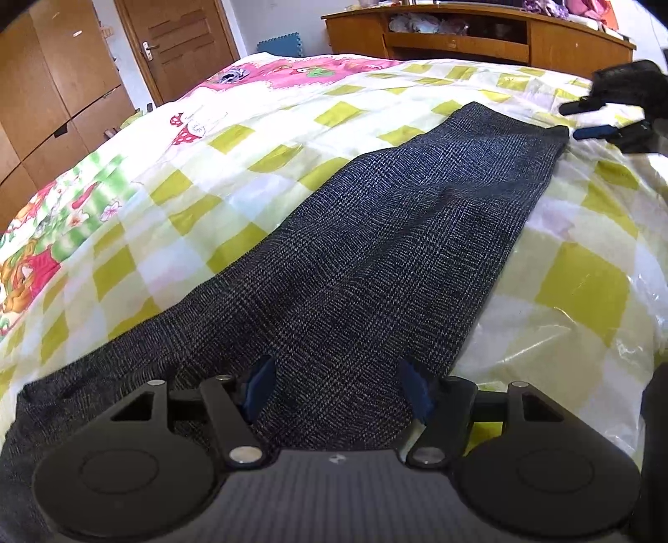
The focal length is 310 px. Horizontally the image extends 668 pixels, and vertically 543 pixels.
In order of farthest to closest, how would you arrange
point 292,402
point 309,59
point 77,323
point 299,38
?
point 299,38 > point 309,59 > point 77,323 > point 292,402

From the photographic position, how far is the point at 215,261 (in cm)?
24.5

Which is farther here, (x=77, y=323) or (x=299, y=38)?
(x=299, y=38)

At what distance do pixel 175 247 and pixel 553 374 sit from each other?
30.7 cm

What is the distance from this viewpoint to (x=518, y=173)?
0.23 meters

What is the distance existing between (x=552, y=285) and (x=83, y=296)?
415 mm

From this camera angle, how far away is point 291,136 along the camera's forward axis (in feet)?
1.18

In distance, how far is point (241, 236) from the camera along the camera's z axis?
0.26m

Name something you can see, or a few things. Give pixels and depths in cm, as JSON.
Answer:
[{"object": "yellow-checked bed cover", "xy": [208, 176], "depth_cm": 35.5}, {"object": "wooden cabinet", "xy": [479, 37], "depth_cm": 72.8}, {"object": "wooden door", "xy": [180, 45], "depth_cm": 179.0}]

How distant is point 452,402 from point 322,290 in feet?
0.40

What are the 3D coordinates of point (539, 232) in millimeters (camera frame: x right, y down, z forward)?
(139, -38, 179)

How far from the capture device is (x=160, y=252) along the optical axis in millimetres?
265

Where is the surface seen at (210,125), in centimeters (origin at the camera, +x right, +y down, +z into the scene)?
(-23.0, -29.8, 48.5)

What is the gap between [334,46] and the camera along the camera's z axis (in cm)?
122.0

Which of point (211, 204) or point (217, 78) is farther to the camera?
point (217, 78)

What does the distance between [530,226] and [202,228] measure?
0.906 feet

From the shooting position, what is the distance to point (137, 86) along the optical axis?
1.74 meters

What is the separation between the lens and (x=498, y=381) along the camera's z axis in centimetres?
13.6
